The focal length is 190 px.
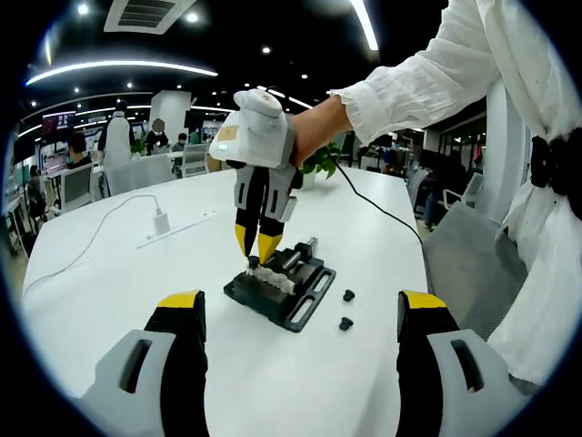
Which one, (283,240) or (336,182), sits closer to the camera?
(283,240)

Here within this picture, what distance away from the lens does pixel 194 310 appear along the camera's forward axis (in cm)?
7.6

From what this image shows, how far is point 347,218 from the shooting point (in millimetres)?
633

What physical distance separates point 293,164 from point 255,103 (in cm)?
9.2

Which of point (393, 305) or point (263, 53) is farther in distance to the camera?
point (263, 53)

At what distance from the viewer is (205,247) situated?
388mm

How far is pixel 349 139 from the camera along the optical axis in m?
2.057

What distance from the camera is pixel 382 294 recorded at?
0.966 ft

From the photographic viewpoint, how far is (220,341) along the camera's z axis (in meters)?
0.189

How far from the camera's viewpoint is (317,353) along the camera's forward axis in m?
0.190

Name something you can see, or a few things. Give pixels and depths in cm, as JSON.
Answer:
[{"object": "small dark gripped stopper", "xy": [253, 262], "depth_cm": 25.5}]

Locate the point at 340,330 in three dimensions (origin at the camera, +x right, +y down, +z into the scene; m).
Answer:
(0.060, 0.162, 0.225)

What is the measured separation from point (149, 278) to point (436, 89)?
21.11 inches

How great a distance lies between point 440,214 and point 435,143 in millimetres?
4200

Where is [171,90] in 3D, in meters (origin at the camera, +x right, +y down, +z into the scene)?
(-3.853, -3.754, 4.026)

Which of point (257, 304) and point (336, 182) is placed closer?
point (257, 304)

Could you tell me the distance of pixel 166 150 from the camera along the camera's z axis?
3254 mm

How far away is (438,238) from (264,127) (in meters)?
0.474
